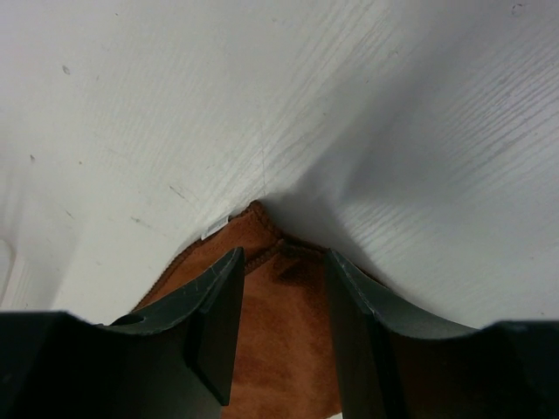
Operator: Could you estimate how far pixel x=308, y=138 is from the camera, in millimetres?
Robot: 155
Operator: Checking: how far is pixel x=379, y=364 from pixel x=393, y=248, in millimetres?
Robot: 113
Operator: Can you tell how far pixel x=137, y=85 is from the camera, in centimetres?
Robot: 17.0
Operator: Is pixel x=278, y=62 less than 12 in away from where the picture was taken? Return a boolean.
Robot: True
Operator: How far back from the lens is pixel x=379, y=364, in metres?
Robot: 0.062
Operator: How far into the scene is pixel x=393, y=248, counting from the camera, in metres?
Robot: 0.168
